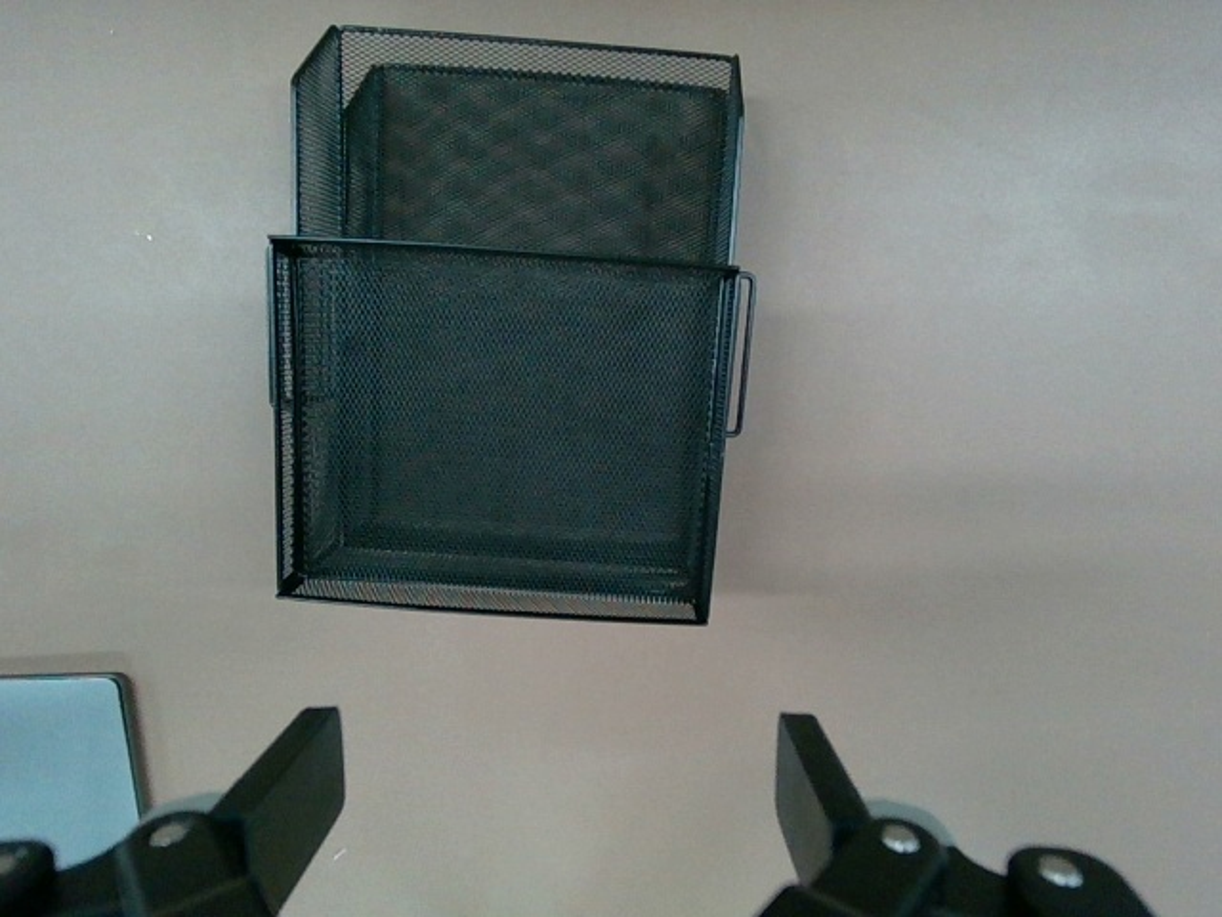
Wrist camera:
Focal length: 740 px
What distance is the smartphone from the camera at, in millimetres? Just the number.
592
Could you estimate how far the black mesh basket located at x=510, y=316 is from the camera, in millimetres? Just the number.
535
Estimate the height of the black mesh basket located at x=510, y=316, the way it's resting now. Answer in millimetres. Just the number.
146
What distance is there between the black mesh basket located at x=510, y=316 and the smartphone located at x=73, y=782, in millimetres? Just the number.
517
